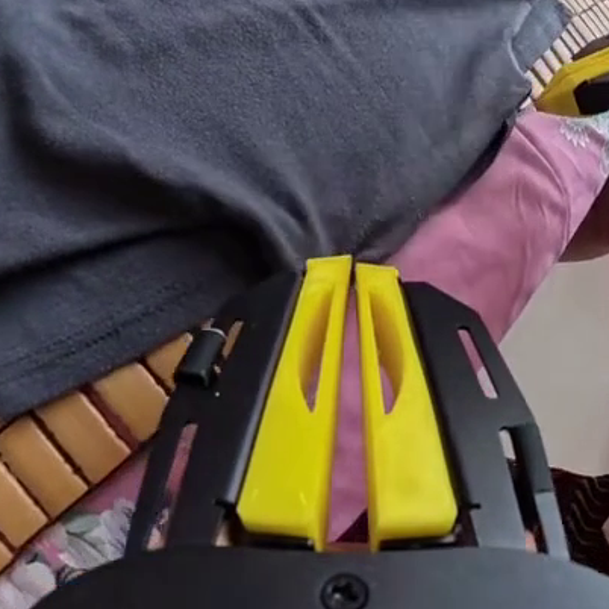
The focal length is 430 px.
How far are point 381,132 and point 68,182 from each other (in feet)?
0.565

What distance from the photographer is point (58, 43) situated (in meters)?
0.184

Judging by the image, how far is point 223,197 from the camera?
0.198 metres

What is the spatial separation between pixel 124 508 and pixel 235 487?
144 millimetres

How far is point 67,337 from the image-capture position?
0.175 m

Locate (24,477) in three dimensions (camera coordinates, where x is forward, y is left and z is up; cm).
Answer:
(16.5, 12.8, -8.0)

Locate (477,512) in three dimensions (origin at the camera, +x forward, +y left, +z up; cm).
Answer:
(6.1, -2.7, -3.4)

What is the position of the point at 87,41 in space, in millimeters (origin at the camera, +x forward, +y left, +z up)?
(190, 124, 138)

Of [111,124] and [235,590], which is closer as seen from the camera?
[235,590]

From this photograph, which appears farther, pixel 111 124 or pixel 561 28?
pixel 561 28

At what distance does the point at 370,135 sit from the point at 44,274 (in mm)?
188

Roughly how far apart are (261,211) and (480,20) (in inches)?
10.11

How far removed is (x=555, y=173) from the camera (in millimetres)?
286

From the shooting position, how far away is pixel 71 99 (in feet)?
0.606

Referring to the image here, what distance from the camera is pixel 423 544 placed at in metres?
0.063

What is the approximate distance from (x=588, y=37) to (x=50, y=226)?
1.711 ft

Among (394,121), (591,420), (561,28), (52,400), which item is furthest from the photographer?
(591,420)

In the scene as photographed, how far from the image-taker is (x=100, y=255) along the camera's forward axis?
7.25 inches

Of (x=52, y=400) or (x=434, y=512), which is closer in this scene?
(x=434, y=512)

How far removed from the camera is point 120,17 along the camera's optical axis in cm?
19.7

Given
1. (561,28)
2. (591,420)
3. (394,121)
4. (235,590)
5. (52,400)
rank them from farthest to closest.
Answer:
(591,420) → (561,28) → (394,121) → (52,400) → (235,590)

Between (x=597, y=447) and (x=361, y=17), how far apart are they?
130.5 centimetres

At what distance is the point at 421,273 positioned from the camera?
9.26 inches
